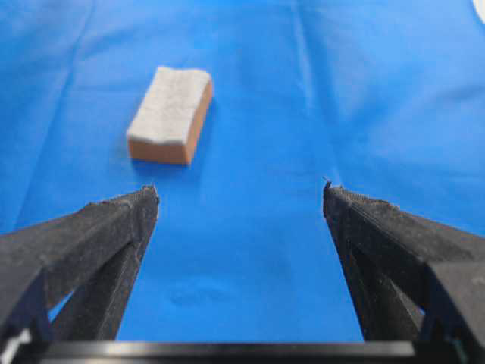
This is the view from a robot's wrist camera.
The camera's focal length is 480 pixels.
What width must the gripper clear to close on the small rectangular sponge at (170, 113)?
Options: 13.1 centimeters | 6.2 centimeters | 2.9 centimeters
6.2 centimeters
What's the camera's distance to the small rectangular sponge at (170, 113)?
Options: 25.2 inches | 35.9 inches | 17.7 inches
17.7 inches
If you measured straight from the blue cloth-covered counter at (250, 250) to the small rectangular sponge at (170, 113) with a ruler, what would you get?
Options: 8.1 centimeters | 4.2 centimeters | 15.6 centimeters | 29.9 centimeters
15.6 centimeters
